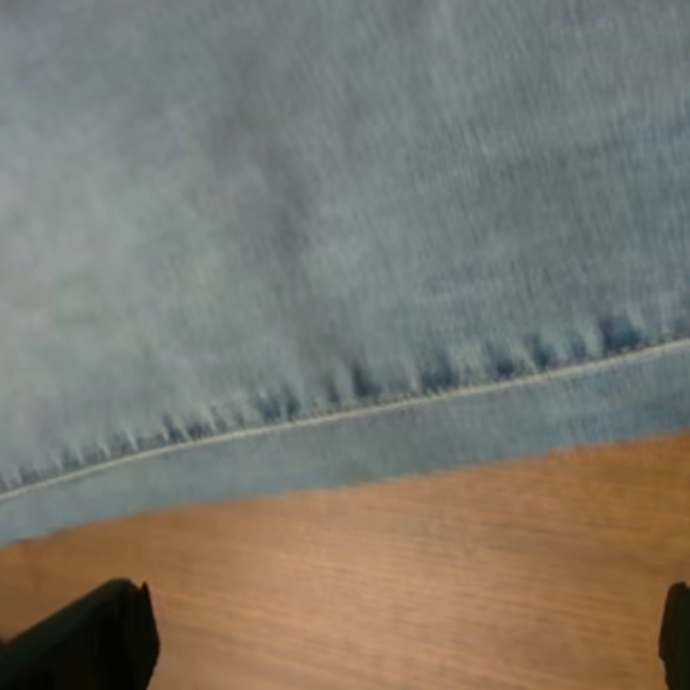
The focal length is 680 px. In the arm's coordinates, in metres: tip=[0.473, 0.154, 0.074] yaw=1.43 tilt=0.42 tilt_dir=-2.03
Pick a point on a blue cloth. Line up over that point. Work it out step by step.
Blue cloth: pixel (201, 245)
Spot straight below the gripper: (542, 416)
Error right in the picture ≈ -0.103 m
Error up in the picture ≈ 0.036 m
Picture right, in the arm's axes = (cos(yaw), sin(yaw)) = (cos(1.43), sin(1.43)) = (0.140, 0.990)
Picture up, in the arm's axes = (-sin(yaw), cos(yaw)) = (-0.990, 0.140)
Move = error right × picture right + error up × picture up = -0.103 × (0.140, 0.990) + 0.036 × (-0.990, 0.140) = (-0.050, -0.097) m
Target = tip + move = (0.473, 0.154) + (-0.050, -0.097) = (0.423, 0.057) m
Distance to move = √((-0.050)² + (-0.097)²) = 0.109 m
Lined up to begin with (within 0.02 m)? 0.109 ≥ 0.02, so no
